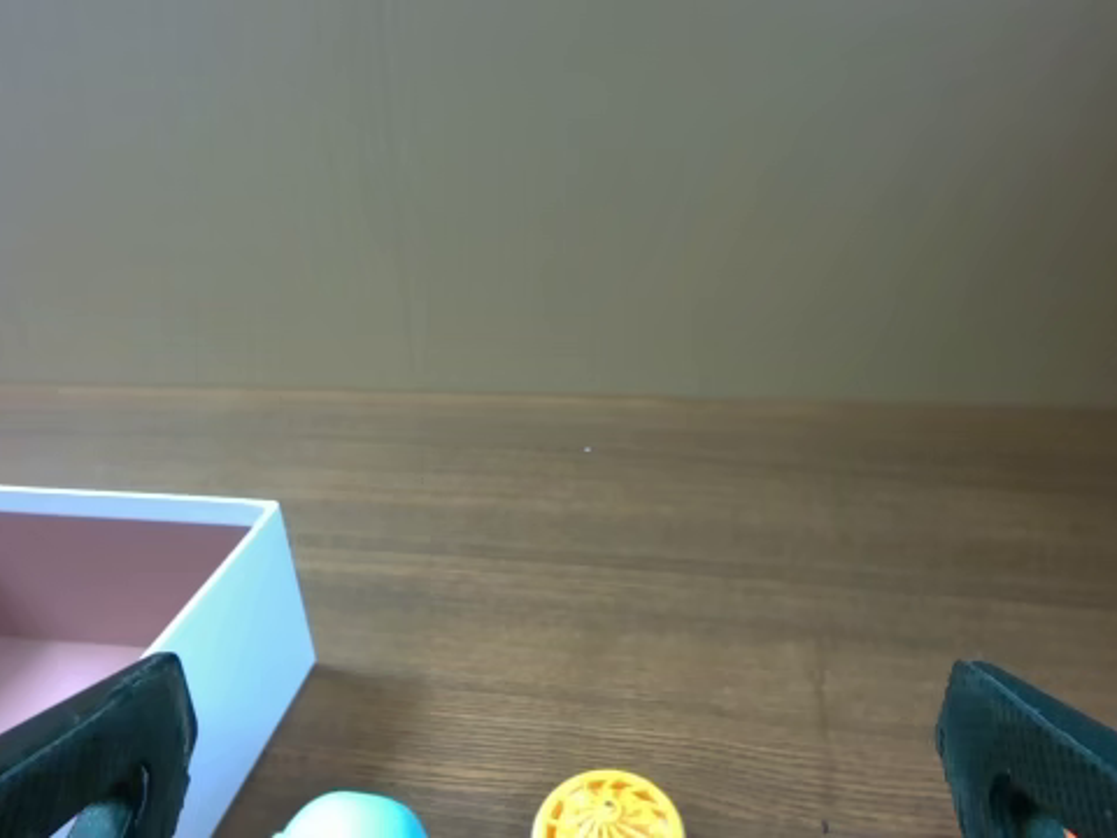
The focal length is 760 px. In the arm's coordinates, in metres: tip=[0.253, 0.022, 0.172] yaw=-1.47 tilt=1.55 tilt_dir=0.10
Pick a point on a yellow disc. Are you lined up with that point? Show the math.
Yellow disc: pixel (608, 804)
Where the gripper would land, going straight down: below the image
Offset right in the image ≈ 0.009 m
Offset up in the image ≈ 0.109 m
Image right, in the arm's axes = (cos(yaw), sin(yaw)) = (cos(-1.47), sin(-1.47)) = (0.101, -0.995)
Image up, in the arm's axes = (-sin(yaw), cos(yaw)) = (0.995, 0.101)
Move = offset right · image right + offset up · image up = 0.009 · (0.101, -0.995) + 0.109 · (0.995, 0.101) = (0.109, 0.002) m
New position = tip + move = (0.253, 0.022) + (0.109, 0.002) = (0.362, 0.024) m
Length of the move = √(0.109² + 0.002²) = 0.109 m
Lined up (within 0.02 m)? 0.109 ≥ 0.02, so no
